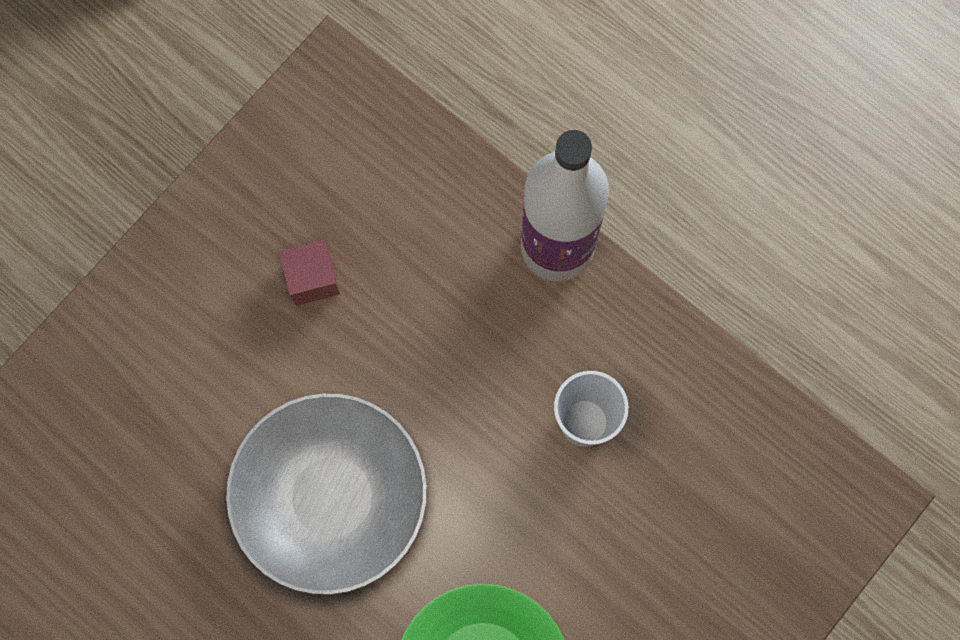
Kindly provide the distance between the surface at <429, 634> and the surface at <382, 532>. Measure in meters.
Approx. 0.11m
I want to know how far the bowl at <326, 493> is from the bottle at <563, 209>. Measure in meters.
Approx. 0.38m
What's the depth of the block at <309, 272> in this frame, in meters?
Approx. 1.40m
i need the depth for the cup at <590, 408>
Measure in meters.
Approx. 1.42m
In this image, is the bowl at <326, 493> over 2m away from the camera? (Y/N)
N
Let me know the depth of the bottle at <563, 209>. Measure in meters.
Approx. 1.24m
Less than 4m between the lens and the surface at <2, 221>? (Y/N)
Y
Guess how far the surface at <238, 501> is from the lens. Measure in meters.
Approx. 1.37m
